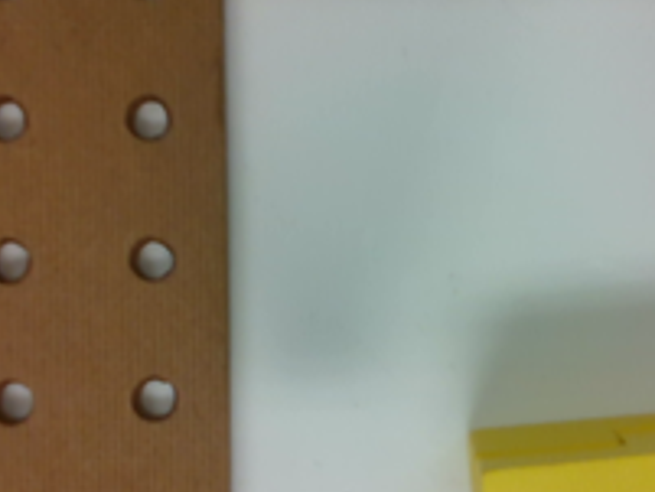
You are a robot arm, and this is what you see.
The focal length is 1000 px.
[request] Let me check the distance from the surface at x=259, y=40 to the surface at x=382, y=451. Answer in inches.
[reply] ~3.1 in.
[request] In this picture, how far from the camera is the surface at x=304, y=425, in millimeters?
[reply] ~183 mm.
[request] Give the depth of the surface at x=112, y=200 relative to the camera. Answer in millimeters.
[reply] ~183 mm.
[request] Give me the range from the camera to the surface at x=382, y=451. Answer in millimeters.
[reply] ~182 mm.
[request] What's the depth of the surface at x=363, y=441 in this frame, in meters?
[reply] ~0.182 m.
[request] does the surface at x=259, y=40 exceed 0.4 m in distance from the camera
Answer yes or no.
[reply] No.
